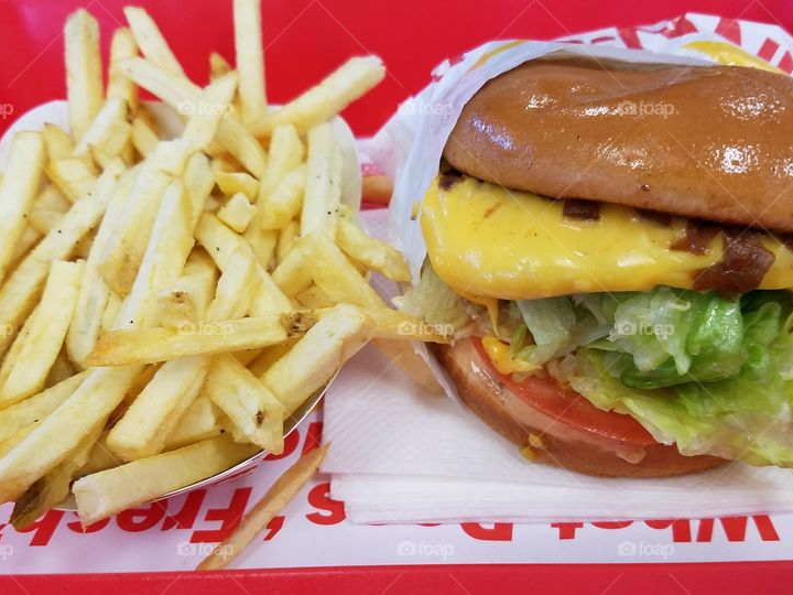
[request] Checking: how far is the toasted top bun located at x=679, y=144 from my camera right now? Use mm. Tell me briefly.
[reply] Approximately 190 mm.
[request] How far does pixel x=248, y=401 lie from the point of view of this shot? Use mm. Tell me briefly.
[reply] Looks like 199 mm.
[request] Give me the range from the camera to the melted yellow cheese slice located at x=598, y=253. Use mm. Tell me briefly.
[reply] I'd say 198 mm.
[request] Which is the closer of the two, pixel x=653, y=228 or pixel x=337, y=468? Tell me briefly.
[reply] Should be pixel x=653, y=228.
[request] How much distance separates the camera from the bottom bun located at x=545, y=426? Use mm. Tell me briefly.
[reply] Close to 229 mm.
[request] Could you estimate how far the red tomato slice located at x=569, y=407 is from the camera? Use mm. Tell me briefly.
[reply] The red tomato slice located at x=569, y=407 sits about 227 mm away.
